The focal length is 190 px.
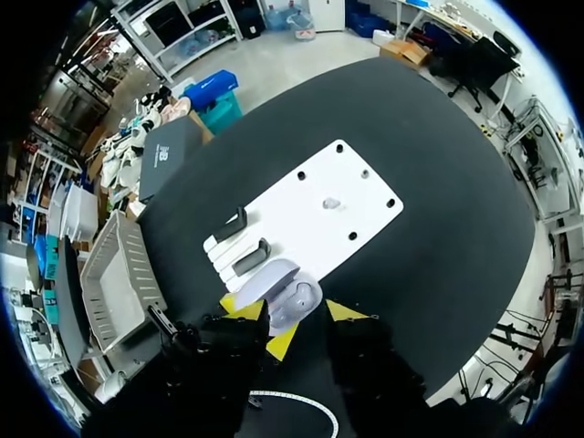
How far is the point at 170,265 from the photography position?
31.6 centimetres

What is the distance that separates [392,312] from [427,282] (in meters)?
0.07

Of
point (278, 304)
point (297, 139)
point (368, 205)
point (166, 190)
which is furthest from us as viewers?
point (166, 190)

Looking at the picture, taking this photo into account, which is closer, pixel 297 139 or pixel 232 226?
pixel 232 226

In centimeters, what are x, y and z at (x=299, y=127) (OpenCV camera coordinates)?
(0.7, -19.0, 32.4)

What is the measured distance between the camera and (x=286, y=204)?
292 millimetres

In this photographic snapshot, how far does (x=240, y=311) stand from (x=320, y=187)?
23.5 cm

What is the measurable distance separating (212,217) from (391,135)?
36.2 centimetres

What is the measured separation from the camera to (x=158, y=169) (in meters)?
0.51

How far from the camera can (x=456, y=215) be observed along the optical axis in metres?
0.26

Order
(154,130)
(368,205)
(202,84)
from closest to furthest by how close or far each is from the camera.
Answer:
(368,205), (154,130), (202,84)

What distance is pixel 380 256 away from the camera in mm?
267

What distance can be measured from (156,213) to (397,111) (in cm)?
56.0

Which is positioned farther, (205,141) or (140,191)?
(205,141)

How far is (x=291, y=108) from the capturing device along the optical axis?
1.103 ft

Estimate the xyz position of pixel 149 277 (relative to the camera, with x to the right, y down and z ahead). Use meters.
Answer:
(-0.297, 0.099, 0.298)

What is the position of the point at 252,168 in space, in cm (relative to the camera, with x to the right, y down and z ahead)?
(-7.7, -10.7, 32.2)

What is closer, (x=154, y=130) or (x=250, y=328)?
(x=250, y=328)

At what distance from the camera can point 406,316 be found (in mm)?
245

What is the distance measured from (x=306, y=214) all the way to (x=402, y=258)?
0.541 ft

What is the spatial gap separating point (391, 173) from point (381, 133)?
8.5 cm

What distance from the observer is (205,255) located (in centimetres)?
30.7

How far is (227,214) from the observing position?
313mm
